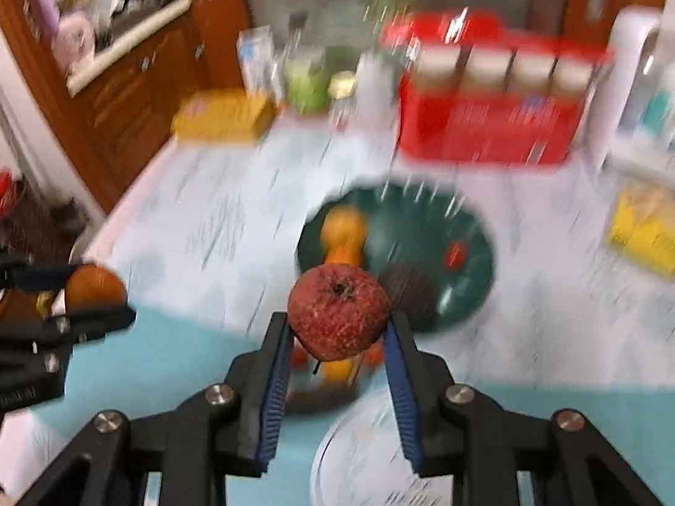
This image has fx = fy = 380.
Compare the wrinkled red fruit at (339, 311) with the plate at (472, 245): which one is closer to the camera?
The wrinkled red fruit is nearer.
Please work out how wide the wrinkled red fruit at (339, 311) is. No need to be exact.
29 millimetres, roughly.
